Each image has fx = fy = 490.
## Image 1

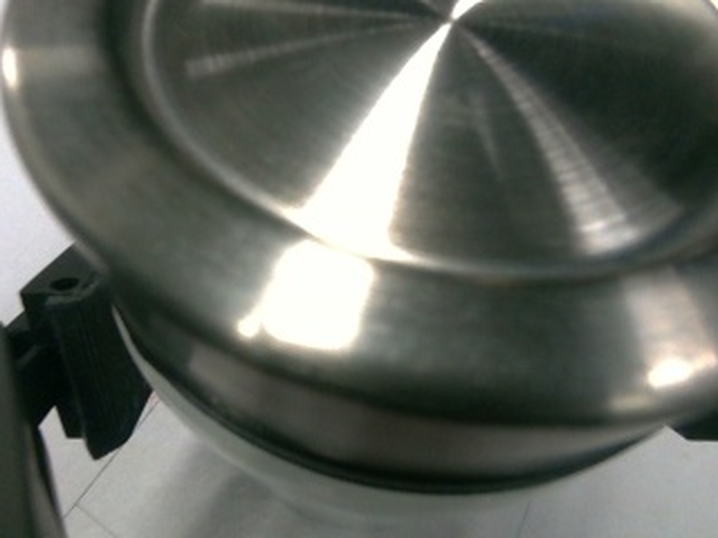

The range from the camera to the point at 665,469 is 12 cm.
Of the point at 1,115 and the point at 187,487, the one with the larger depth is the point at 1,115.
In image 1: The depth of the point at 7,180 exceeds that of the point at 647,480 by 4 cm.
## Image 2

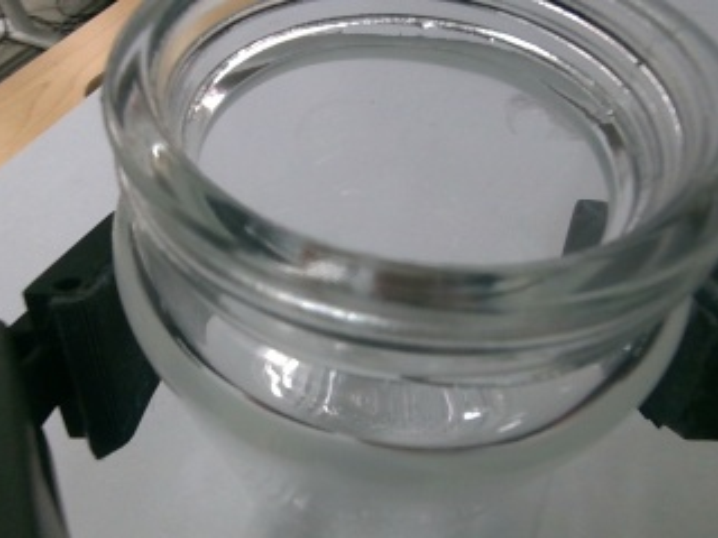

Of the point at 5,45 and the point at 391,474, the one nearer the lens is the point at 391,474.
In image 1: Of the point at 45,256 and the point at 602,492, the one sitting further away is the point at 45,256.
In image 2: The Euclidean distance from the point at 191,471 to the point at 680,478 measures 17 cm.
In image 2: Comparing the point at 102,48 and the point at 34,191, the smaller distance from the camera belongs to the point at 34,191.
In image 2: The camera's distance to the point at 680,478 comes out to 16 cm.
